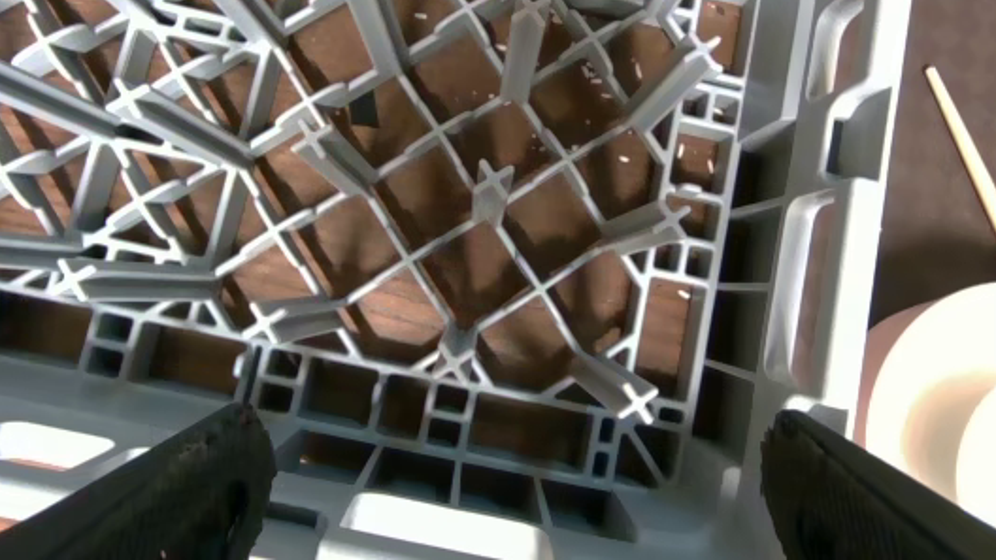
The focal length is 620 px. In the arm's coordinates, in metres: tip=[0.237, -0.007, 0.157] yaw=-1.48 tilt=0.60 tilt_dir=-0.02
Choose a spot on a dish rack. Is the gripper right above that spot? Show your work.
Dish rack: pixel (148, 296)
Where the gripper would land: (482, 354)
Error right in the image ≈ -0.110 m
Error up in the image ≈ 0.022 m
Image right, in the arm's axes = (cos(yaw), sin(yaw)) = (cos(-1.48), sin(-1.48)) = (0.091, -0.996)
Image up, in the arm's axes = (-sin(yaw), cos(yaw)) = (0.996, 0.091)
Move = error right × image right + error up × image up = -0.110 × (0.091, -0.996) + 0.022 × (0.996, 0.091) = (0.012, 0.112) m
New position = tip + move = (0.237, -0.007) + (0.012, 0.112) = (0.249, 0.105) m
Length of the move = √(0.012² + 0.112²) = 0.113 m
Lined up (within 0.02 m)? 0.113 ≥ 0.02, so no
